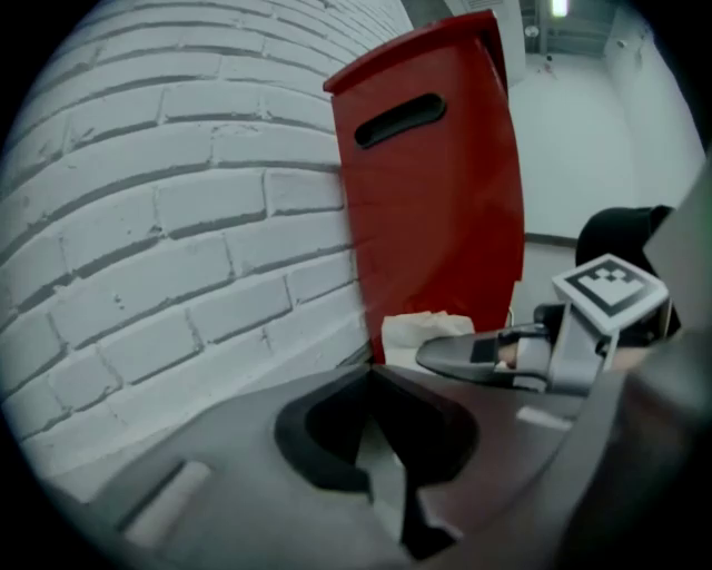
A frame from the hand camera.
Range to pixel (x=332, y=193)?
about 24 cm
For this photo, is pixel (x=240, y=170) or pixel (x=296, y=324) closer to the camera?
pixel (x=240, y=170)
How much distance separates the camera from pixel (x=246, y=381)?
about 18 cm
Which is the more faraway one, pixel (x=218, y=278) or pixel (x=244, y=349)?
pixel (x=244, y=349)
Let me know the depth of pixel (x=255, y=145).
about 14 cm
